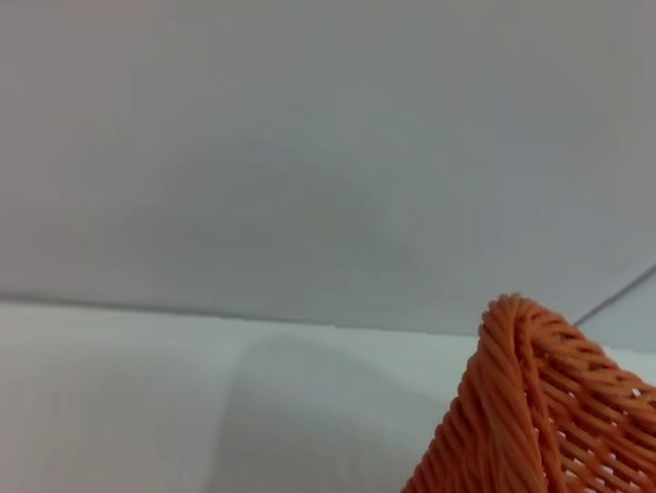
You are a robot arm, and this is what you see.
Q1. Is the point at (186, 82) in excess of 12 cm from the lens? Return a boolean.
A1. True

Q2. Checking: how far is the point at (267, 412) from my camera right now?
A2. Around 35.2 cm

Q3. Can you tell me which is farther away, the point at (520, 248) or the point at (228, 447)?
A3. The point at (520, 248)

Q4. What's the camera depth reading for the point at (390, 258)?
A4. Around 36.8 cm

Q5. What is the depth value of the point at (269, 446)?
A5. Around 34.3 cm

Q6. Along the viewing direction, how far away is the point at (343, 397)?
A6. Around 37.9 cm

